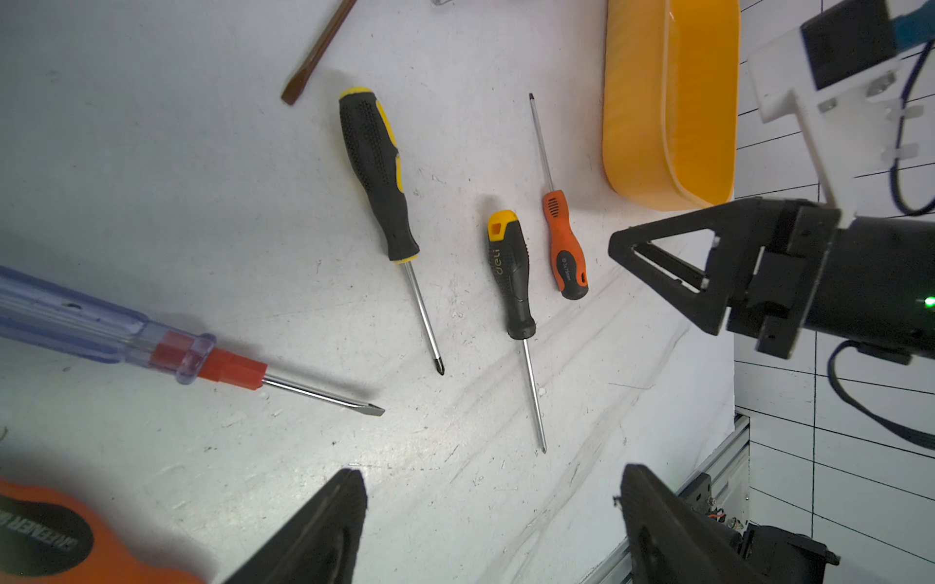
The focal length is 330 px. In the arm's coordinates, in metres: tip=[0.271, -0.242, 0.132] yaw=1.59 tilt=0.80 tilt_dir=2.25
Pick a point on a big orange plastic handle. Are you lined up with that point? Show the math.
Big orange plastic handle: at (131, 561)
Spot straight below the gripper: (354, 387)
Gap right in the picture: about -0.086 m
Gap up in the picture: about -0.044 m
Picture right, in the arm's axes = (cos(yaw), sin(yaw)) = (cos(1.59), sin(1.59)) = (-0.019, 1.000)
Picture up, in the arm's axes = (-sin(yaw), cos(yaw)) = (-1.000, -0.019)
Move = gap right * picture right + gap up * picture up = -0.086 * (-0.019, 1.000) + (-0.044) * (-1.000, -0.019) = (0.046, -0.085) m
Goal = tip + move = (0.271, -0.242) + (0.046, -0.085) = (0.317, -0.327) m
Length of the move = sqrt(0.046^2 + (-0.085)^2) = 0.097 m
Lined up (within 0.02 m)? 0.097 >= 0.02, so no
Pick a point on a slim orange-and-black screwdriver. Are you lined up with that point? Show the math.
Slim orange-and-black screwdriver: at (556, 212)
Spot straight below the gripper: (354, 387)
Gap right in the picture: about 0.150 m
Gap up in the picture: about 0.107 m
Picture right, in the arm's axes = (cos(yaw), sin(yaw)) = (cos(1.59), sin(1.59)) = (-0.019, 1.000)
Picture up, in the arm's axes = (-sin(yaw), cos(yaw)) = (-1.000, -0.019)
Move = gap right * picture right + gap up * picture up = 0.150 * (-0.019, 1.000) + 0.107 * (-1.000, -0.019) = (-0.110, 0.148) m
Goal = tip + move = (0.271, -0.242) + (-0.110, 0.148) = (0.161, -0.094) m
Length of the move = sqrt((-0.110)^2 + 0.148^2) = 0.184 m
Lined up (within 0.02 m)? 0.184 >= 0.02, so no
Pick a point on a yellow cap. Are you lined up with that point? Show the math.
Yellow cap: at (503, 223)
Spot straight below the gripper: (354, 387)
Gap right in the picture: about 0.089 m
Gap up in the picture: about 0.091 m
Picture right, in the arm's axes = (cos(yaw), sin(yaw)) = (cos(1.59), sin(1.59)) = (-0.019, 1.000)
Picture up, in the arm's axes = (-sin(yaw), cos(yaw)) = (-1.000, -0.019)
Move = gap right * picture right + gap up * picture up = 0.089 * (-0.019, 1.000) + 0.091 * (-1.000, -0.019) = (-0.093, 0.087) m
Goal = tip + move = (0.271, -0.242) + (-0.093, 0.087) = (0.178, -0.155) m
Length of the move = sqrt((-0.093)^2 + 0.087^2) = 0.127 m
Lined up (within 0.02 m)? 0.127 >= 0.02, so no
